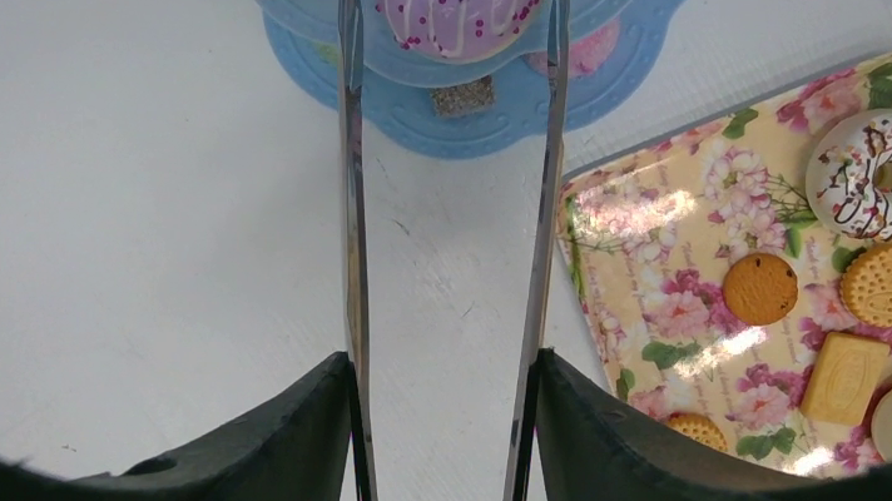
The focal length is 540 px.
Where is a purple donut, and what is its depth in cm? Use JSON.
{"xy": [456, 25], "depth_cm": 19.5}
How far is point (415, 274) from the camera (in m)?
0.352
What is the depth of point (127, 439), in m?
0.409
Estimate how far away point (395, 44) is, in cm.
21.5
